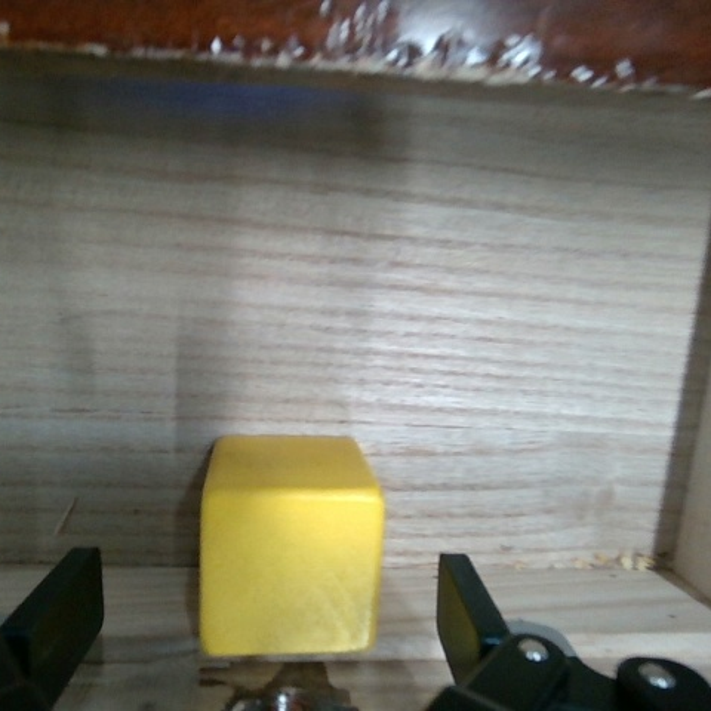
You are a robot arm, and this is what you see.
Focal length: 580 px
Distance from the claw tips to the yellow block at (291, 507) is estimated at 1.0 inches.
